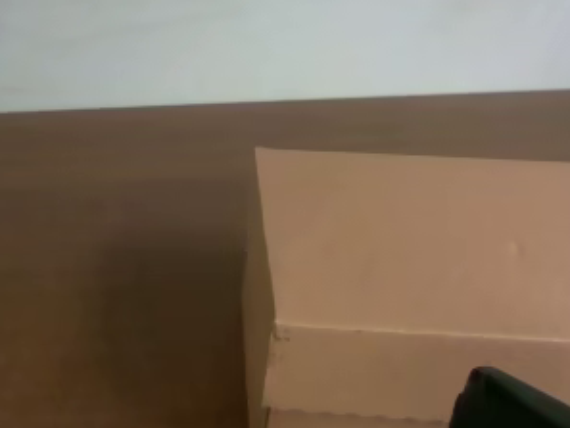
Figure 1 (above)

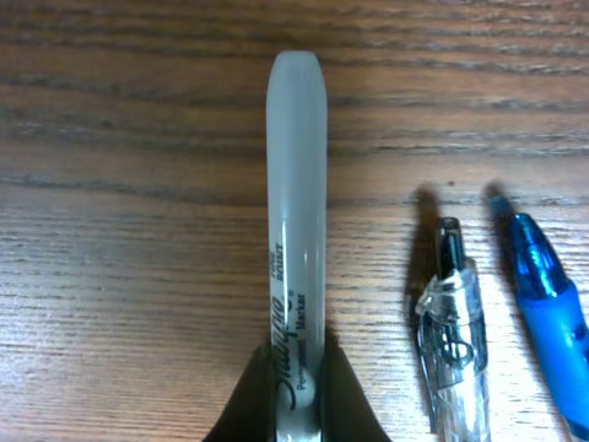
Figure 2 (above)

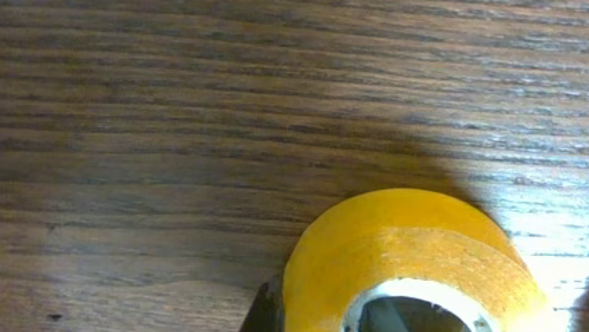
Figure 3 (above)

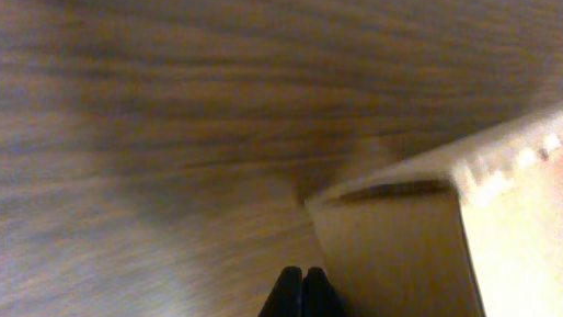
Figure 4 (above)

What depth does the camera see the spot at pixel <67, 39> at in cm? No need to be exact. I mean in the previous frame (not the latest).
around 9 cm
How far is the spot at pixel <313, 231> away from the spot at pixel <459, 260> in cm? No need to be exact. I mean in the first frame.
around 6 cm
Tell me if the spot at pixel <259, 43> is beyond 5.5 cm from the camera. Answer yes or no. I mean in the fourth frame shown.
yes
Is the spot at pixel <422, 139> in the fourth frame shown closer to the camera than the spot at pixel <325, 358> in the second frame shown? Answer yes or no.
no
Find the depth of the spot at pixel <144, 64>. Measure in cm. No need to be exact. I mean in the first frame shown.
around 60 cm
